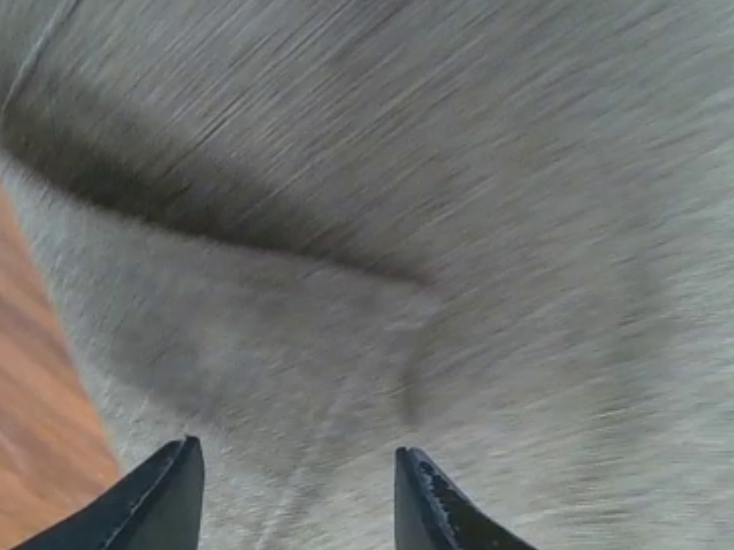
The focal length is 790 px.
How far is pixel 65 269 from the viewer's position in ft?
0.504

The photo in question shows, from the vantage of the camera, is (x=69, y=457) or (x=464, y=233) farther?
(x=69, y=457)

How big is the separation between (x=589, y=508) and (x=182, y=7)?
12.7 cm

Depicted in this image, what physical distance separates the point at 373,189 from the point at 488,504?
7.8 cm

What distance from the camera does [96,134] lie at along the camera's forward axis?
13.7 cm

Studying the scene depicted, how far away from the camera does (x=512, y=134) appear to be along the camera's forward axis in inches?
5.00

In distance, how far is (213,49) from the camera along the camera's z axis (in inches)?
4.98

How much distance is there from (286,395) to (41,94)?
0.241 ft

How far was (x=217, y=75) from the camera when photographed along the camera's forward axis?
0.422 ft

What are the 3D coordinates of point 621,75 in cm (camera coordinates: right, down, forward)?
(3.8, -2.9, 12.0)

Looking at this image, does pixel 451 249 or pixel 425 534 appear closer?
pixel 425 534

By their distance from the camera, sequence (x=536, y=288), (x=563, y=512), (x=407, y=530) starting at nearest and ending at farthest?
(x=407, y=530), (x=536, y=288), (x=563, y=512)

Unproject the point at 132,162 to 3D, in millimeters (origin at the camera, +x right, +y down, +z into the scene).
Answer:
(-41, -20, 139)

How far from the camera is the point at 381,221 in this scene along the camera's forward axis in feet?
0.453

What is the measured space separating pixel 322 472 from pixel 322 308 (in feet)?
0.145

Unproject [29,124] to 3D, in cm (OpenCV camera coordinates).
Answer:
(-5.9, -2.6, 13.8)

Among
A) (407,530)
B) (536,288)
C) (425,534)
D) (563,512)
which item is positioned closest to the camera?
(425,534)

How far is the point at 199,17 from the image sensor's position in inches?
4.88

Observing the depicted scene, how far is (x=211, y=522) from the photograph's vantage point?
0.188 m

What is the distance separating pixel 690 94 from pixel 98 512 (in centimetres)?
10.4

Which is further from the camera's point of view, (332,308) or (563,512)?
(563,512)

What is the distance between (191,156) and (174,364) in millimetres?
48

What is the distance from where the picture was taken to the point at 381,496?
0.174 m
